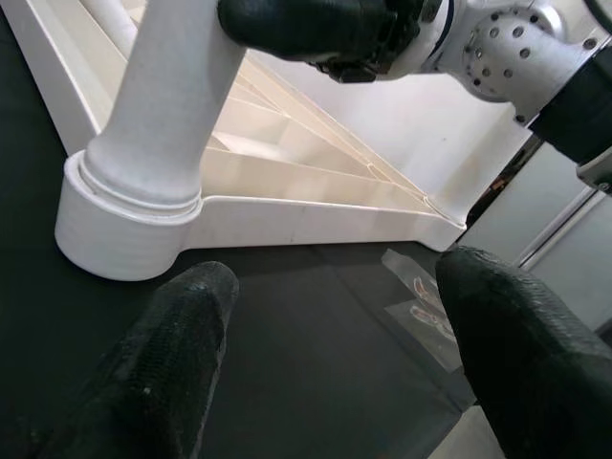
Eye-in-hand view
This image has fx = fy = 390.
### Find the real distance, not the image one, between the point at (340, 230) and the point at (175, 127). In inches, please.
8.6 inches.

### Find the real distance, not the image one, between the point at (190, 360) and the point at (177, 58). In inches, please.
5.1 inches.

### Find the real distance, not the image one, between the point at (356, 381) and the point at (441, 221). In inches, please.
12.1 inches.

